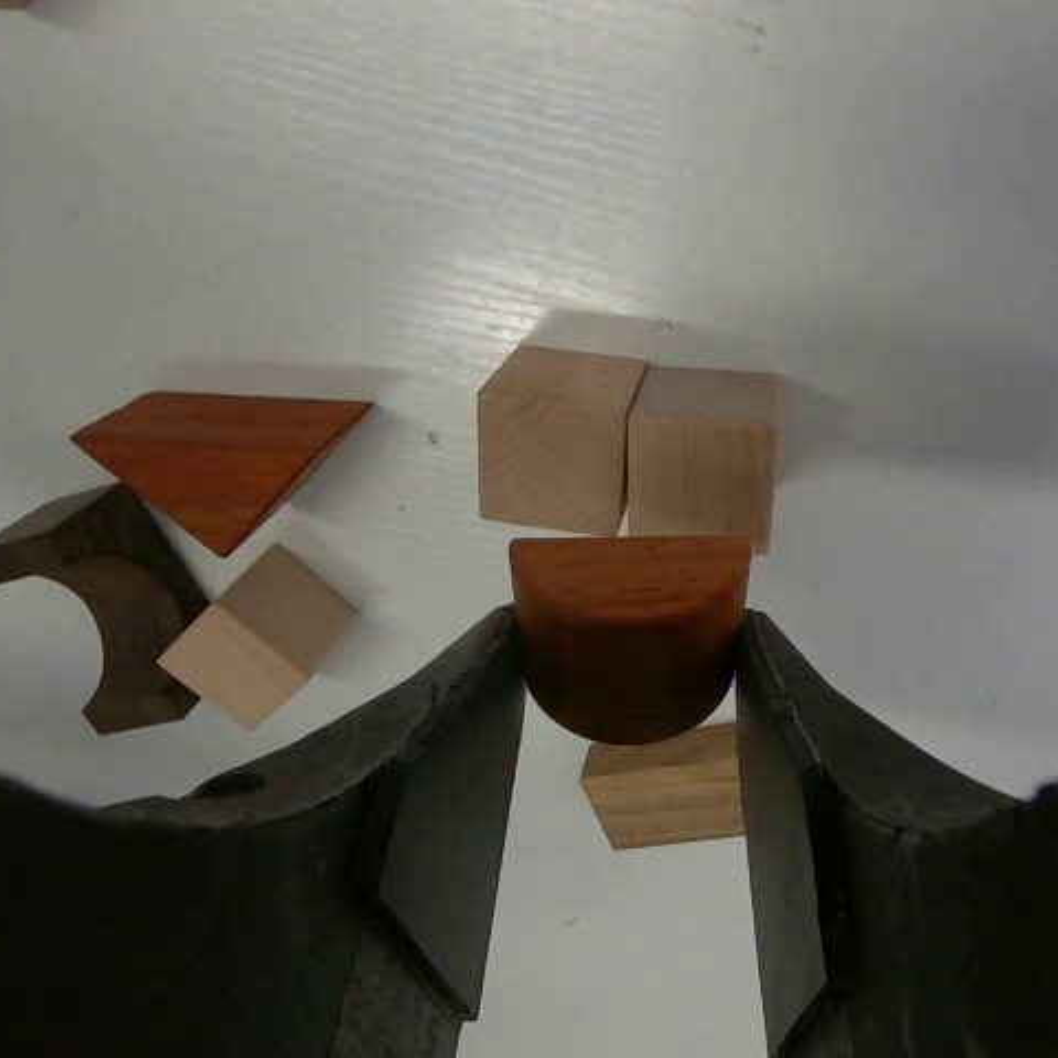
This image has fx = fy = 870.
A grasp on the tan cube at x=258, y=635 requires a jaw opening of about 1.1 inches.
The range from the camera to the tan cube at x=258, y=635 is 8.3 inches.
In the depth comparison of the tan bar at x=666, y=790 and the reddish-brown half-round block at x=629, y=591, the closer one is the reddish-brown half-round block.
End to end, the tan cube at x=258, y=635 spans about 1.6 inches.
